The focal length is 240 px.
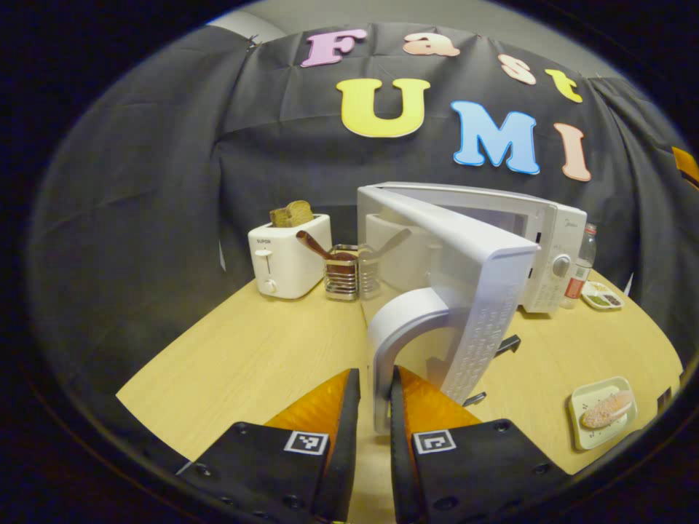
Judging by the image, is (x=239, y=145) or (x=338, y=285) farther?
(x=239, y=145)

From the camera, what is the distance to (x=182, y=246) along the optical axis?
2.270 ft

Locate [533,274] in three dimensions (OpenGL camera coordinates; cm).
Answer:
(37.7, -2.8, -37.0)

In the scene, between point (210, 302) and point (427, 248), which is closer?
point (427, 248)

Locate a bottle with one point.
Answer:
(580, 266)

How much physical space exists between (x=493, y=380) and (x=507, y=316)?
10.64 inches

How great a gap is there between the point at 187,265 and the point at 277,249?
516 millimetres

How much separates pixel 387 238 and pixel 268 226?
42.3 cm

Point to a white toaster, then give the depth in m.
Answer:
(289,255), 0.493 m

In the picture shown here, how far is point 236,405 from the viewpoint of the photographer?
0.244 meters

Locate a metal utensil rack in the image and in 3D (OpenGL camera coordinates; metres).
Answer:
[344,275], at (-0.012, -0.033, -0.508)

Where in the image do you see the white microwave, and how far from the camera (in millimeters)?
(547,247), 319 millimeters

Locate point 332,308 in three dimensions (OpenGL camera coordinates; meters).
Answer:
(-0.039, -0.116, -0.505)

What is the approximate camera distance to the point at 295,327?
440mm

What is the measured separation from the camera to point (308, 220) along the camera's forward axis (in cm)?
61.6

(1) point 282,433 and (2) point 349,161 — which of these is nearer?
(1) point 282,433

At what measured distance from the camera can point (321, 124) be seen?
28.44 inches

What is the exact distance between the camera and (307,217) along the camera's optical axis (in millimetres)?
609

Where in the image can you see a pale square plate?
[580,429]

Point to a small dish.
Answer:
(602,295)

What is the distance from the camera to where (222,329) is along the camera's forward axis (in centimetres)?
41.9

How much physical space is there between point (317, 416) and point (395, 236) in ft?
0.550

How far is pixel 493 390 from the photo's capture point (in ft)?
0.785
